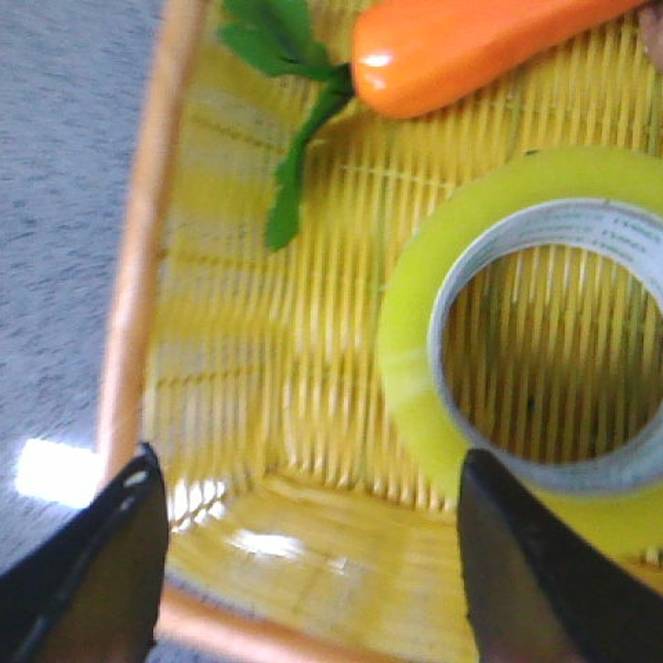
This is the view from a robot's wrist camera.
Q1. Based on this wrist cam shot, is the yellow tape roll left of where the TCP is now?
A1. no

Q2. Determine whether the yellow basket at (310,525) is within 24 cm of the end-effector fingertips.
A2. yes

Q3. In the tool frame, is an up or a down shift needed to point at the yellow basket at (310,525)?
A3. down

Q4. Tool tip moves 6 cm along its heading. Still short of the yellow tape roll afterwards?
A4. yes

